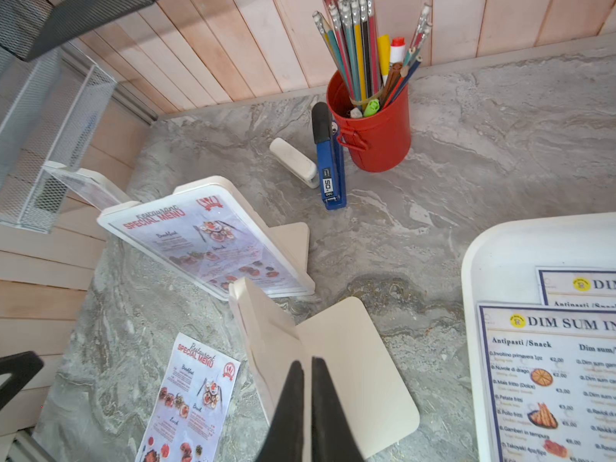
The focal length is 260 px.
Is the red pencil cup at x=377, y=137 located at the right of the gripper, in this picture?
yes
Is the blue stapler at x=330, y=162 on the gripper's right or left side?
Right, as far as I can tell.
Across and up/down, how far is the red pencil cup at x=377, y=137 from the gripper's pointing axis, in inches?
It's 3.2 inches right and 1.5 inches up in the gripper's frame.
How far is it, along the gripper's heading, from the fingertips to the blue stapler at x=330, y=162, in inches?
Estimated 12.6 inches.
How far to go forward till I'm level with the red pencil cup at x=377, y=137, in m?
Close to 0.273 metres.
